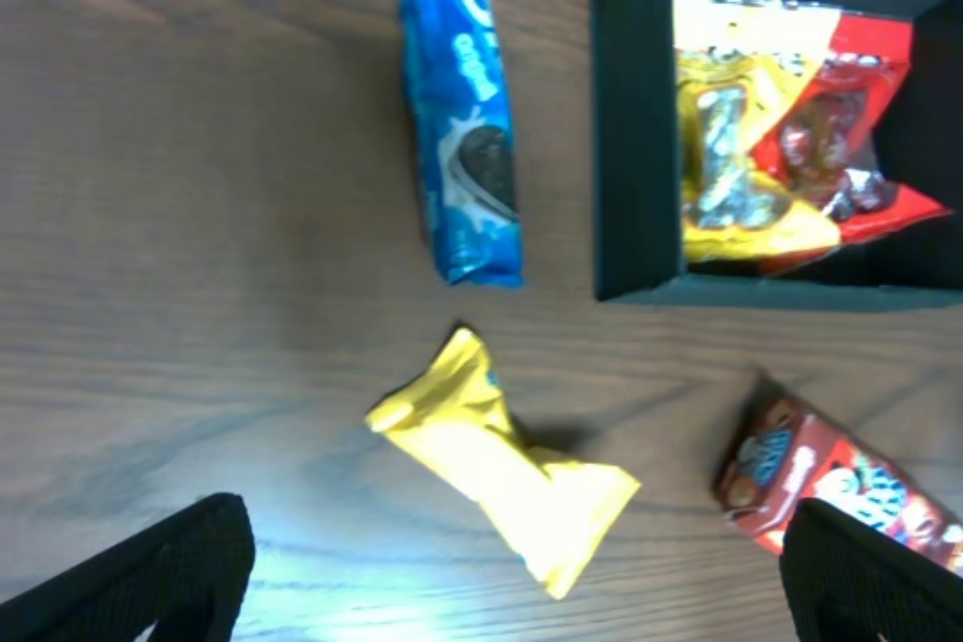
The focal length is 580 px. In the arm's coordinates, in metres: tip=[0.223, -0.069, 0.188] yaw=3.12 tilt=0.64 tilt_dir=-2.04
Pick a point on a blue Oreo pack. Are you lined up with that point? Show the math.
Blue Oreo pack: pixel (455, 70)
Where the gripper would land if lowered straight down: (386, 435)
Gap right in the picture ≈ 0.022 m
Gap up in the picture ≈ 0.171 m
Picture right, in the arm's axes = (cos(yaw), sin(yaw)) = (cos(3.12), sin(3.12)) = (-1.000, 0.022)
Picture up, in the arm's axes = (-sin(yaw), cos(yaw)) = (-0.022, -1.000)
Move = gap right * picture right + gap up * picture up = 0.022 * (-1.000, 0.022) + 0.171 * (-0.022, -1.000) = (-0.026, -0.171) m
Target = tip + move = (0.223, -0.069) + (-0.026, -0.171) = (0.197, -0.240) m
Length of the move = sqrt((-0.026)^2 + (-0.171)^2) = 0.173 m
Lined up (within 0.02 m)? 0.173 >= 0.02, so no
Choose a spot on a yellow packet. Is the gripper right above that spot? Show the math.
Yellow packet: pixel (553, 498)
Where the gripper would land if lowered straight down: (386, 435)
Gap right in the picture ≈ 0.075 m
Gap up in the picture ≈ -0.028 m
Picture right, in the arm's axes = (cos(yaw), sin(yaw)) = (cos(3.12), sin(3.12)) = (-1.000, 0.022)
Picture up, in the arm's axes = (-sin(yaw), cos(yaw)) = (-0.022, -1.000)
Move = gap right * picture right + gap up * picture up = 0.075 * (-1.000, 0.022) + (-0.028) * (-0.022, -1.000) = (-0.074, 0.030) m
Target = tip + move = (0.223, -0.069) + (-0.074, 0.030) = (0.149, -0.039) m
Length of the move = sqrt((-0.074)^2 + 0.030^2) = 0.080 m
Lined up (within 0.02 m)? 0.080 >= 0.02, so no
